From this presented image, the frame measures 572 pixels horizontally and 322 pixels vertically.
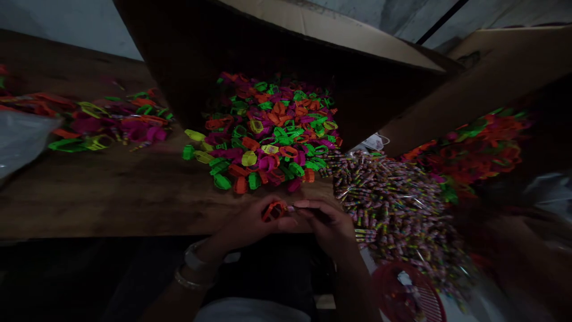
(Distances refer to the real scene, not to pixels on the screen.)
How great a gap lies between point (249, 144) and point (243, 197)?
191mm

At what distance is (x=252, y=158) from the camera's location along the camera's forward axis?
15.00 inches

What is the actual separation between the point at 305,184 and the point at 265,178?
131 millimetres

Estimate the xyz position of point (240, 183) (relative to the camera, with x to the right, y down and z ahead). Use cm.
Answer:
(-10.4, 7.3, 35.4)

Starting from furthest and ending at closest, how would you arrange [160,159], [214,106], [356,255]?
1. [214,106]
2. [160,159]
3. [356,255]

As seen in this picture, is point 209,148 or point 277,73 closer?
point 209,148

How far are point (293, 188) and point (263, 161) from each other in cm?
12.7

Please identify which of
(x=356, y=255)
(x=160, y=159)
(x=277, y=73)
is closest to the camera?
(x=356, y=255)

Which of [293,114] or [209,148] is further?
[293,114]

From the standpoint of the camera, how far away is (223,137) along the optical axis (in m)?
0.417

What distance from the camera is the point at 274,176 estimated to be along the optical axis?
37.6 centimetres

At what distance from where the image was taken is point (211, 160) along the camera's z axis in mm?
378

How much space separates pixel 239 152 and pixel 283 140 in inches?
5.92

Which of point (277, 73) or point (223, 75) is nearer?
point (223, 75)

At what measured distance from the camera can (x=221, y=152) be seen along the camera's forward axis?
382 millimetres

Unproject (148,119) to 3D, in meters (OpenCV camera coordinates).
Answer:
(-0.389, -0.163, 0.411)

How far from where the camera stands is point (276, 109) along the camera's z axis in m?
0.501

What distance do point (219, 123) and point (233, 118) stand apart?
56mm

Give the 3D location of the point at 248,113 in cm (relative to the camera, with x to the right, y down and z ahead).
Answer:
(-11.1, -21.5, 47.5)

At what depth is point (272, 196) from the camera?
0.247 meters

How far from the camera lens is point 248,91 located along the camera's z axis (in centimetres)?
49.8

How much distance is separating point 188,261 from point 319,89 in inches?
32.92

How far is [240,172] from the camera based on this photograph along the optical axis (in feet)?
1.231
